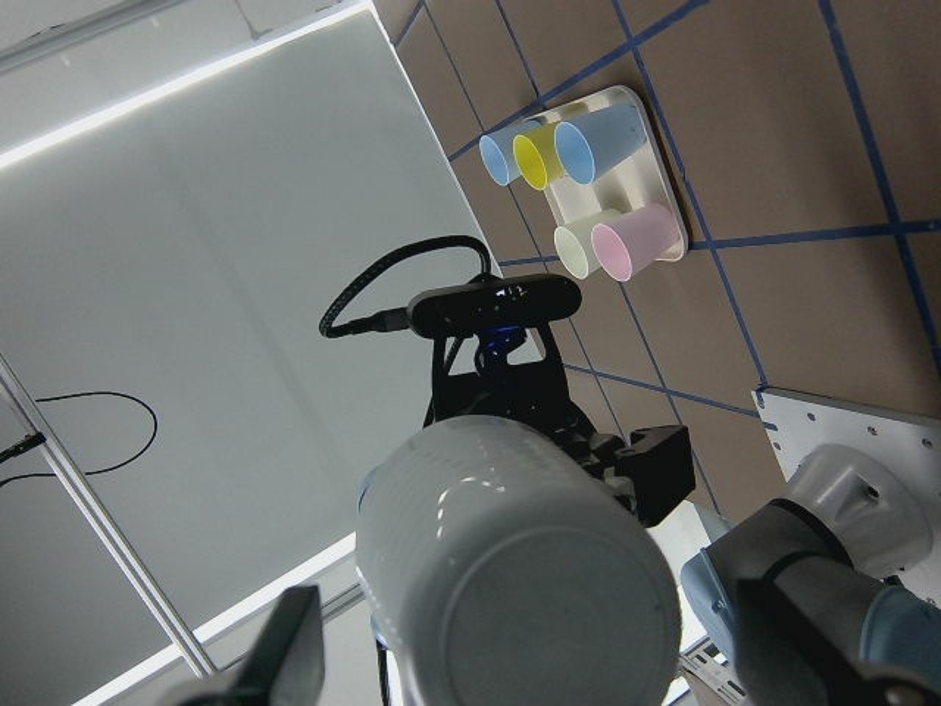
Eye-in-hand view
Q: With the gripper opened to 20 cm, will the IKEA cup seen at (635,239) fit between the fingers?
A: Yep.
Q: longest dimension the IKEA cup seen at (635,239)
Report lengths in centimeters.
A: 10.1 cm.
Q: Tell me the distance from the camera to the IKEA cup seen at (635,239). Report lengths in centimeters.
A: 78.6 cm.
